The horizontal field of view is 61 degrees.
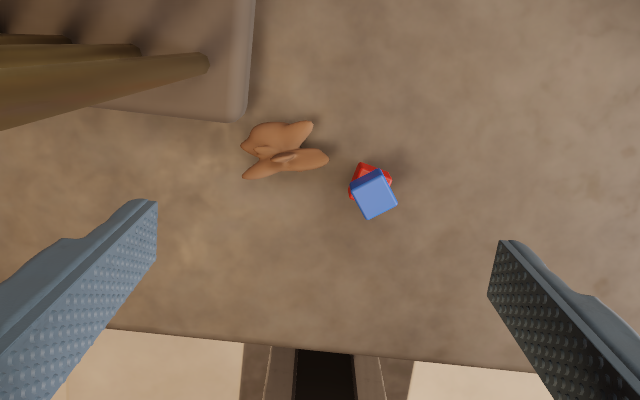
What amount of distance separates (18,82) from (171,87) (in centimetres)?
30.3

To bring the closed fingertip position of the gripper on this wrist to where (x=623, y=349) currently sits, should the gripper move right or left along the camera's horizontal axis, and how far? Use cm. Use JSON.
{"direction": "right", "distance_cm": 7.1}

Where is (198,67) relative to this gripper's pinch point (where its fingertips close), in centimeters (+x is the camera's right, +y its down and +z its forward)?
(-9.6, -12.1, 21.0)

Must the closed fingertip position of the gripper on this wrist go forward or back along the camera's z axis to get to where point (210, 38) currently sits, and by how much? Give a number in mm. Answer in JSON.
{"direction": "forward", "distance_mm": 248}

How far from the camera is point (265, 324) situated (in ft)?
1.922

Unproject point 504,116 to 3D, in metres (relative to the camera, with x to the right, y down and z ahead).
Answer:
(0.178, -0.081, 0.523)

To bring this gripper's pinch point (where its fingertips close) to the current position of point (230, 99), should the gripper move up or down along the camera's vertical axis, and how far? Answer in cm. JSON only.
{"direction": "up", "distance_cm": 10.6}

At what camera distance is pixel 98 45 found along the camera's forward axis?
0.384 m

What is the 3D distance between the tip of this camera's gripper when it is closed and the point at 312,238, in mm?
352

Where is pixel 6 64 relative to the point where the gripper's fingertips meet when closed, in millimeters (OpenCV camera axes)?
(-153, -84, 53)

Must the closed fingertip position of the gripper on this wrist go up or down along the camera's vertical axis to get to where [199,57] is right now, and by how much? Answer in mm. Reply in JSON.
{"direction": "up", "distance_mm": 132}

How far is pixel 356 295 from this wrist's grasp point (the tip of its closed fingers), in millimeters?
380

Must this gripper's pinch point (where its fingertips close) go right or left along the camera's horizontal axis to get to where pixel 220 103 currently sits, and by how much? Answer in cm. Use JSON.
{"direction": "left", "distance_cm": 8.9}

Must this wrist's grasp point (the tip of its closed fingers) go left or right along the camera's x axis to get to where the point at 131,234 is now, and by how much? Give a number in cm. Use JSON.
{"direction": "left", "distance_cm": 6.3}

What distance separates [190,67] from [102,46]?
63mm

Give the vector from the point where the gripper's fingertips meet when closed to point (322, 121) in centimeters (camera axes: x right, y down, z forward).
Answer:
(0.0, -9.5, 31.7)

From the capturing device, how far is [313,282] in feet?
1.877

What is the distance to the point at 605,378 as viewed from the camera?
127mm

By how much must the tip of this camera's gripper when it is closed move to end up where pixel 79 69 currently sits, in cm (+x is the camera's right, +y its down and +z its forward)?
(-10.0, -7.2, 1.2)
